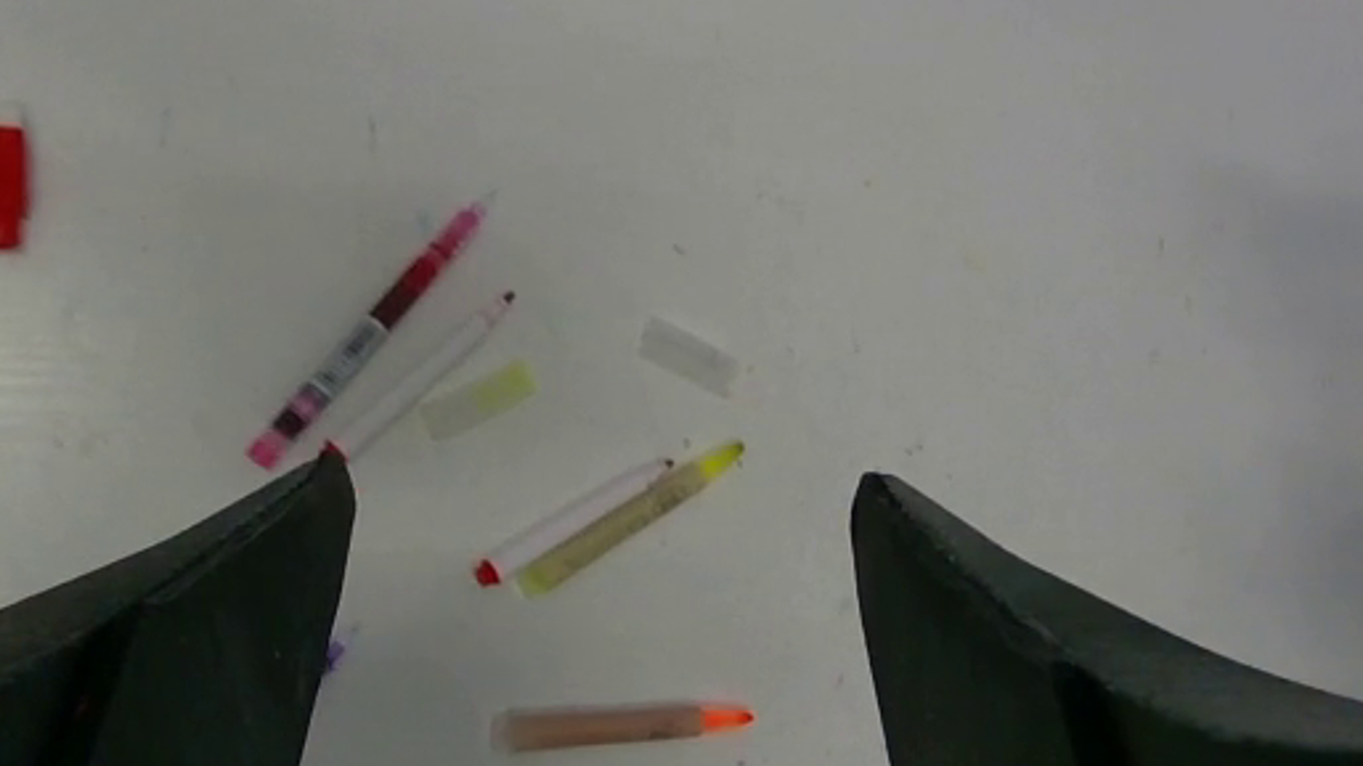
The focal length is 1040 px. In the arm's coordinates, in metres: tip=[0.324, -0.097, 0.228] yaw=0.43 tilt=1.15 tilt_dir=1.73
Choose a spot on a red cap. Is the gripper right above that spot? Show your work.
Red cap: pixel (1, 147)
Where the gripper would land: (283, 530)
Offset right in the image ≈ -0.089 m
Offset up in the image ≈ 0.105 m
Image right, in the arm's axes = (cos(yaw), sin(yaw)) = (cos(0.43), sin(0.43)) = (0.909, 0.417)
Image up, in the arm's axes = (-sin(yaw), cos(yaw)) = (-0.417, 0.909)
Move = offset right × image right + offset up × image up = -0.089 × (0.909, 0.417) + 0.105 × (-0.417, 0.909) = (-0.125, 0.058) m
Target = tip + move = (0.324, -0.097) + (-0.125, 0.058) = (0.199, -0.039) m
Distance to move = √((-0.125)² + 0.058²) = 0.138 m
Lined up (within 0.02 m)? 0.138 ≥ 0.02, so no
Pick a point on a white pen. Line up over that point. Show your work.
White pen: pixel (396, 401)
Where the gripper would land: (283, 530)
Offset right in the image ≈ 0.033 m
Offset up in the image ≈ 0.044 m
Image right, in the arm's axes = (cos(yaw), sin(yaw)) = (cos(0.43), sin(0.43)) = (0.909, 0.417)
Image up, in the arm's axes = (-sin(yaw), cos(yaw)) = (-0.417, 0.909)
Move = offset right × image right + offset up × image up = 0.033 × (0.909, 0.417) + 0.044 × (-0.417, 0.909) = (0.012, 0.054) m
Target = tip + move = (0.324, -0.097) + (0.012, 0.054) = (0.336, -0.043) m
Distance to move = √(0.012² + 0.054²) = 0.055 m
Lined up to begin with (within 0.02 m)? 0.055 ≥ 0.02, so no
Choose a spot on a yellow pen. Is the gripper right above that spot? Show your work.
Yellow pen: pixel (696, 473)
Where the gripper would land: (283, 530)
Offset right in the image ≈ 0.154 m
Offset up in the image ≈ 0.028 m
Image right, in the arm's axes = (cos(yaw), sin(yaw)) = (cos(0.43), sin(0.43)) = (0.909, 0.417)
Image up, in the arm's axes = (-sin(yaw), cos(yaw)) = (-0.417, 0.909)
Move = offset right × image right + offset up × image up = 0.154 × (0.909, 0.417) + 0.028 × (-0.417, 0.909) = (0.128, 0.090) m
Target = tip + move = (0.324, -0.097) + (0.128, 0.090) = (0.452, -0.007) m
Distance to move = √(0.128² + 0.090²) = 0.156 m
Lined up (within 0.02 m)? 0.156 ≥ 0.02, so no
